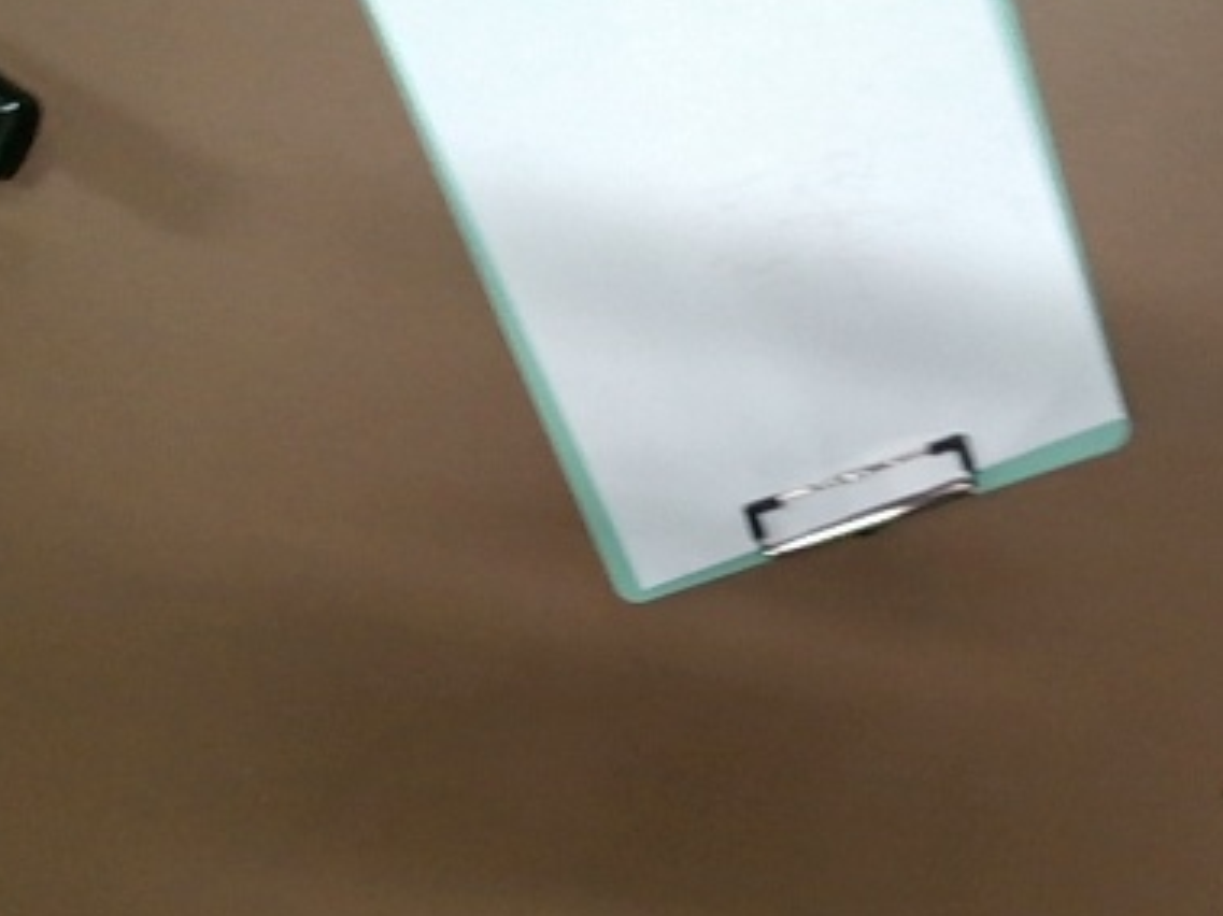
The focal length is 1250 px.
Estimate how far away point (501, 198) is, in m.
0.482
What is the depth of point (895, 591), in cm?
53.1
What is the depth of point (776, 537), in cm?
52.0
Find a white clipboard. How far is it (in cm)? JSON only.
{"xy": [688, 4], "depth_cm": 45.5}
